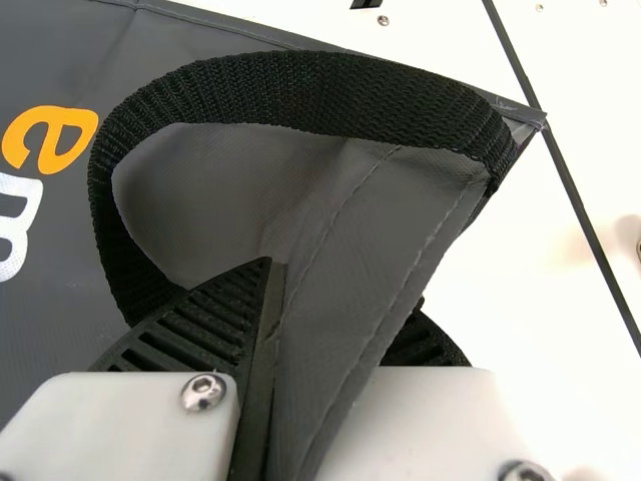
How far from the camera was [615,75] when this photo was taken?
546mm

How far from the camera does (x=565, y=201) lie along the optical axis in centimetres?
46.5

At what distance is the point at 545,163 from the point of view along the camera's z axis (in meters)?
0.469

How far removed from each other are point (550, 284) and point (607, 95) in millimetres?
298

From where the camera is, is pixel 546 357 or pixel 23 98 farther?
pixel 546 357

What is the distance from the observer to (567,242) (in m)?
0.453

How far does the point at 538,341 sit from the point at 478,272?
0.100 m

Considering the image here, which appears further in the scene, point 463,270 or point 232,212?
point 463,270

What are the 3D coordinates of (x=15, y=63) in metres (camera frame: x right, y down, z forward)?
(-0.232, -0.130, 0.295)

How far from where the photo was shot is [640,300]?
0.465 metres

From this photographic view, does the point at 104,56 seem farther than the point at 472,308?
No

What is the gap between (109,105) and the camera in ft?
0.973

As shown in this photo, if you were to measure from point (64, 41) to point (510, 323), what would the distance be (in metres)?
0.486

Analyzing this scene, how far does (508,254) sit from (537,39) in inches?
12.19

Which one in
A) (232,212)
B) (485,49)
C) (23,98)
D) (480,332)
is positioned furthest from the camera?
(485,49)

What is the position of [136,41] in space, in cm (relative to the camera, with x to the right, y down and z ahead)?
(-15.6, -16.3, 32.8)

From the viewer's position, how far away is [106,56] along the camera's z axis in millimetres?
320

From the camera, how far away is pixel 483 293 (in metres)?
0.404

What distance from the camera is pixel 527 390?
1.297ft

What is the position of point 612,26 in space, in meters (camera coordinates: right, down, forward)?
(0.432, -0.307, 0.574)

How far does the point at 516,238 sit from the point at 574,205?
4.09 inches

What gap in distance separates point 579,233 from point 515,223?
0.094 meters

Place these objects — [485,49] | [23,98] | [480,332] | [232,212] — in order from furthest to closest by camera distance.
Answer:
[485,49]
[480,332]
[23,98]
[232,212]
